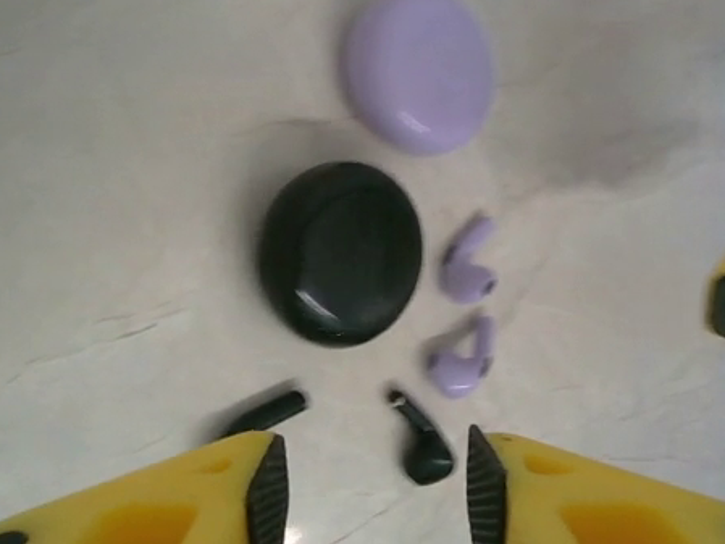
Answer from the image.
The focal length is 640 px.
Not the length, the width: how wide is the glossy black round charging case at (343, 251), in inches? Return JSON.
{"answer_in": 1.8}
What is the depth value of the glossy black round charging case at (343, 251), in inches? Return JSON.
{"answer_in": 6.3}
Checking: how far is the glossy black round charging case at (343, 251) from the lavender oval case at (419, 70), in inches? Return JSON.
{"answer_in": 2.2}
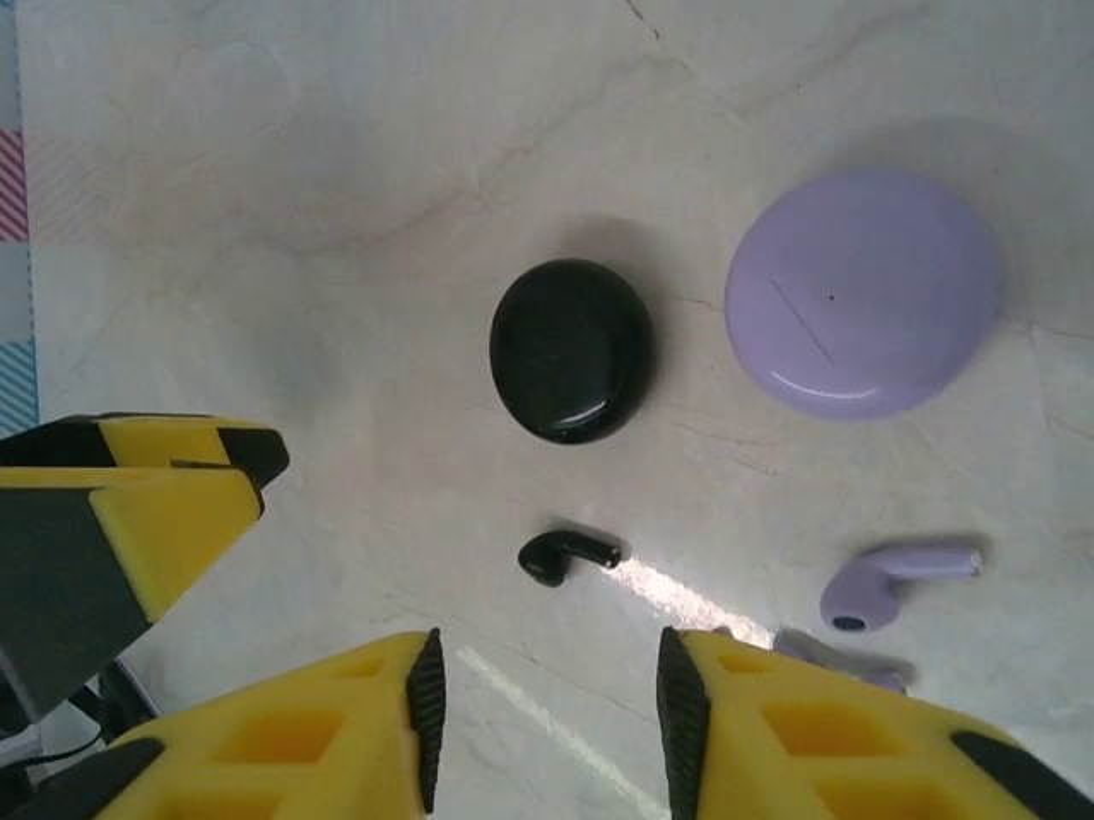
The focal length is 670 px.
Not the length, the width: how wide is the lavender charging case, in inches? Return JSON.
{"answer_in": 1.9}
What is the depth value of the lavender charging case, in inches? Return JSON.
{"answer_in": 4.9}
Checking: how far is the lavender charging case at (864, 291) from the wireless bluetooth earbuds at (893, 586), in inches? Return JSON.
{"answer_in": 2.6}
